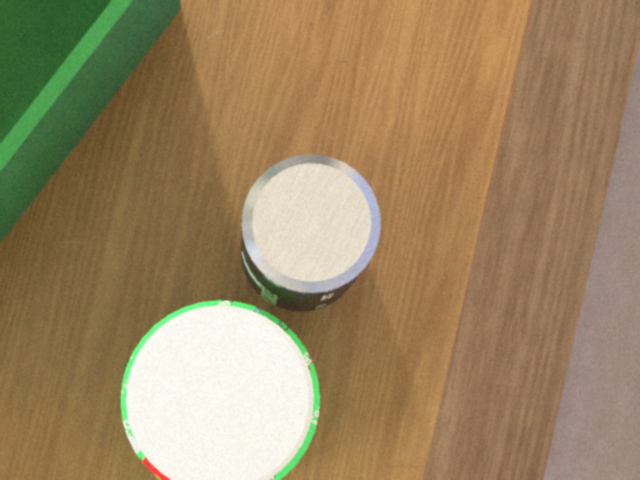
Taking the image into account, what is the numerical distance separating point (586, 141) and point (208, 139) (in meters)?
0.995

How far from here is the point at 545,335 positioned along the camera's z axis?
188.2cm

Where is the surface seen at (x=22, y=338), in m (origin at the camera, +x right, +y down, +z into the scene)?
(-0.130, 0.043, 0.936)

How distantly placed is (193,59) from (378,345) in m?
0.151

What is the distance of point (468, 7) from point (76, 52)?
0.209 metres

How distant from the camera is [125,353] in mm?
937

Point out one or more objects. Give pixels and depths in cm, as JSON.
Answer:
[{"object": "jar", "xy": [220, 395], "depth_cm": 80.3}]

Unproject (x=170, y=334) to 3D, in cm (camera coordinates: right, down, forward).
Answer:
(-5.6, 3.5, 80.4)

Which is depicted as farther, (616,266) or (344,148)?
(616,266)

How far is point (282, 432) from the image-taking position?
802 mm

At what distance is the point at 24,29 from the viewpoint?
37.22 inches

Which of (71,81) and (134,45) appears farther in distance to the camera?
(134,45)

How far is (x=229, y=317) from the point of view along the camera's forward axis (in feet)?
2.642

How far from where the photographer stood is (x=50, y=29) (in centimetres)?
94.6

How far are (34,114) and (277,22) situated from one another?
0.541 ft

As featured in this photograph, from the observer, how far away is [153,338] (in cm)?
80.4

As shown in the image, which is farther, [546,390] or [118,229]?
[546,390]

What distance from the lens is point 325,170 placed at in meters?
0.813
